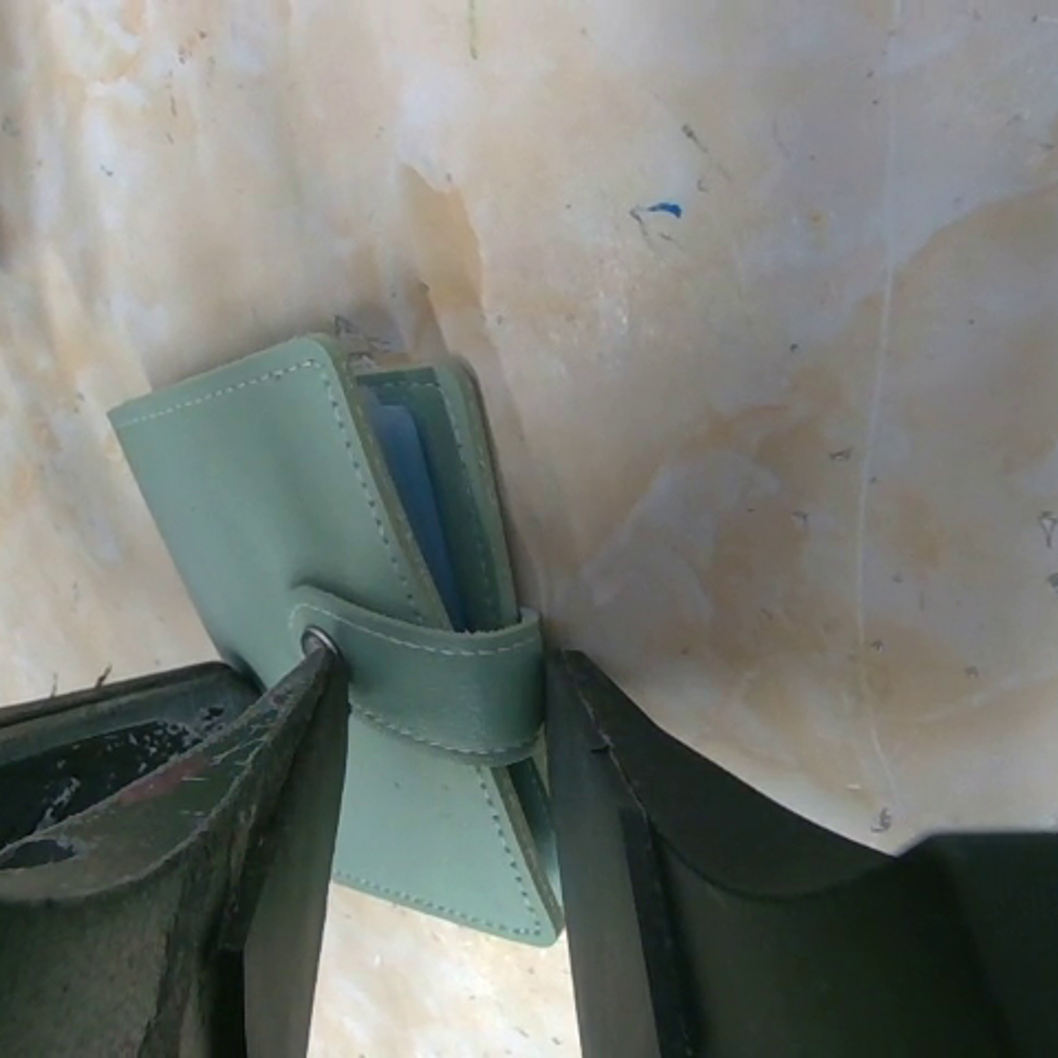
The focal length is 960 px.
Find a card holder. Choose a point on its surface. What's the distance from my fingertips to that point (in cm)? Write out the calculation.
Where the fingertips would meet: at (449, 667), depth ≈ 14.9 cm
Card holder: at (307, 461), depth ≈ 14.7 cm
Ahead = object depth - fingertip depth = 14.7 - 14.9 = -0.2 cm
Right of the fingertips ≈ -2.2 cm
Down from the fingertips ≈ -3.2 cm
Total distance = √(ahead² + right² + down²) = √((-0.2)² + (-2.2)² + (-3.2)²) = 3.9 cm
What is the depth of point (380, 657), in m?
0.147
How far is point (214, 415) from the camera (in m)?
0.159
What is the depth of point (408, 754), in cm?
15.3
